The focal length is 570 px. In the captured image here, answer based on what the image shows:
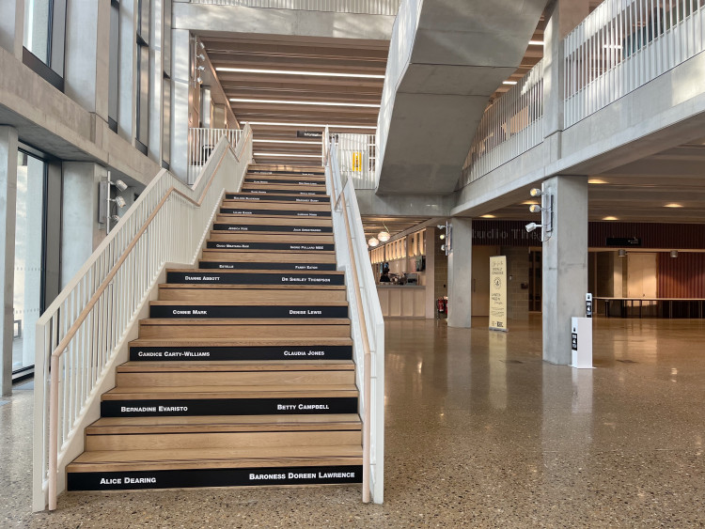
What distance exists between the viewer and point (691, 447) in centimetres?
438

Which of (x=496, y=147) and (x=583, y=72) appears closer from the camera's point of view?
(x=583, y=72)

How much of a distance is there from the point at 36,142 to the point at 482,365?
6.63 meters

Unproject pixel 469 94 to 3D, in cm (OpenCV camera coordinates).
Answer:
(190, -276, 918)

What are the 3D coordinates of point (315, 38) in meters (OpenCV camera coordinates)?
(-0.89, -5.46, 13.64)

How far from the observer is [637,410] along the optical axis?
556cm

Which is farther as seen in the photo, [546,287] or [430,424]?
[546,287]

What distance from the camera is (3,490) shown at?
3447 millimetres

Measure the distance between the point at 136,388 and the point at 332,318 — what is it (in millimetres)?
1724

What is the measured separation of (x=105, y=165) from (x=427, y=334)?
7.42m

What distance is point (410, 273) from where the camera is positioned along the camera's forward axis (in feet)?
63.7

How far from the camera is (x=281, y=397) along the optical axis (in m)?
4.05

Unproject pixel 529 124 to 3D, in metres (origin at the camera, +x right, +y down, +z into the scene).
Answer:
(2.86, -2.26, 9.14)

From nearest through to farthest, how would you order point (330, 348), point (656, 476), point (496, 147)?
point (656, 476)
point (330, 348)
point (496, 147)

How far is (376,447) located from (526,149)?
7.08 m

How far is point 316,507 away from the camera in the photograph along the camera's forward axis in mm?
3232

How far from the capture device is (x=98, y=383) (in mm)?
3990

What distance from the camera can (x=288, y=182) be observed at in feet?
34.7

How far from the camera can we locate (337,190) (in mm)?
8062

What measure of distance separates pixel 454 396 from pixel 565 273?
3.35 metres

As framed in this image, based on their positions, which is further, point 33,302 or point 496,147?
point 496,147

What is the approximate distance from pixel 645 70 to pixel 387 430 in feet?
15.3

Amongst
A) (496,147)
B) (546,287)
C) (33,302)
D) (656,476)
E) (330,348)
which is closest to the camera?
(656,476)
